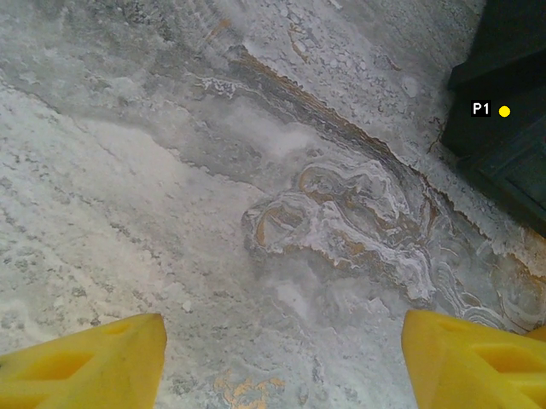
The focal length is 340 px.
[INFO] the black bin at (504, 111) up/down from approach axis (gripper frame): Up by 5 cm.
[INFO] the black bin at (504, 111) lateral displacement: Right by 10 cm.
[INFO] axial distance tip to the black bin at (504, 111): 8 cm.
